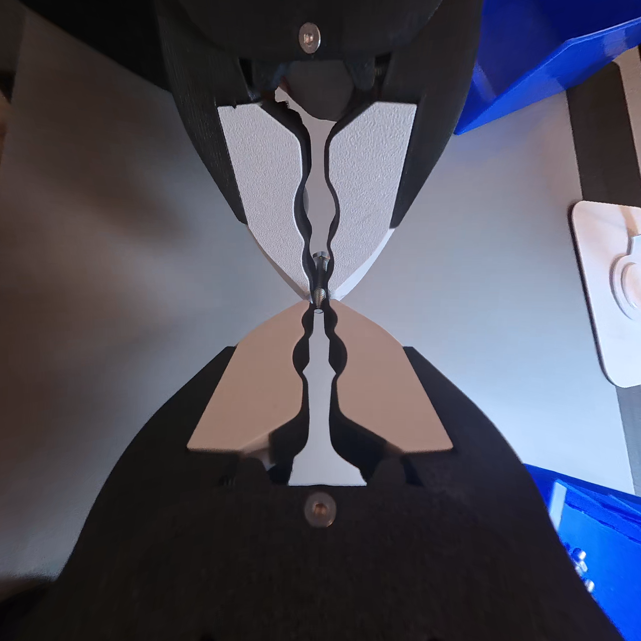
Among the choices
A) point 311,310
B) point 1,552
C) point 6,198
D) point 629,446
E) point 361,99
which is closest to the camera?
point 361,99

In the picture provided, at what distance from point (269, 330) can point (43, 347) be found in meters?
0.159

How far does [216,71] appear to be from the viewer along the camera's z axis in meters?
0.082

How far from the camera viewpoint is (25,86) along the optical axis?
0.587ft

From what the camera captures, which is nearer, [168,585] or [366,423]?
[168,585]

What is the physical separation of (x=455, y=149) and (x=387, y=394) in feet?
1.042

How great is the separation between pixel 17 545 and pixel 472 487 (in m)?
0.234

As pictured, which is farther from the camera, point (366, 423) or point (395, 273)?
point (395, 273)

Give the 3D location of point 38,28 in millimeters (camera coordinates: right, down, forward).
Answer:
(-195, -201, 186)

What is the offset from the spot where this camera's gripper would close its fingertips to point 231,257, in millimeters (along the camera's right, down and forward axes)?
(-67, -40, 59)

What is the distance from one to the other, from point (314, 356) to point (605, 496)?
21.9 cm

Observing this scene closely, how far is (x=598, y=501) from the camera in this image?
20.0 cm

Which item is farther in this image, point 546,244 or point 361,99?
point 546,244

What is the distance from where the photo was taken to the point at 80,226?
17.7cm

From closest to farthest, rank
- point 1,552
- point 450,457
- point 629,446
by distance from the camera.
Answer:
1. point 450,457
2. point 1,552
3. point 629,446

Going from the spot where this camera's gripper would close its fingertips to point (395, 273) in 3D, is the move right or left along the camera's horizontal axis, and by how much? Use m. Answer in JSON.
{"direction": "right", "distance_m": 0.069}

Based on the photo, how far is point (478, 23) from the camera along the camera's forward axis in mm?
70

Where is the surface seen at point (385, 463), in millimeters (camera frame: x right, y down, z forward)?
(15, 32, 60)

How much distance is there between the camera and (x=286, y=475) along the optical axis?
0.192 m

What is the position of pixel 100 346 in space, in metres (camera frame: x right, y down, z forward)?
(-0.140, 0.016, 0.171)

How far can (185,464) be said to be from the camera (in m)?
0.060

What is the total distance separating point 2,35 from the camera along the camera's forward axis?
184 mm

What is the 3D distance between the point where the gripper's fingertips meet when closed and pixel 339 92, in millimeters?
90

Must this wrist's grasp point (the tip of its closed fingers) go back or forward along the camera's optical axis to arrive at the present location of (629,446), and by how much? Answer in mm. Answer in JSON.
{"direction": "forward", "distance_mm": 156}

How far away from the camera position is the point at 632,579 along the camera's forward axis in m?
0.270

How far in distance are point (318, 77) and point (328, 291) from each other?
0.083m

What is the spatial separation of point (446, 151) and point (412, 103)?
0.825ft
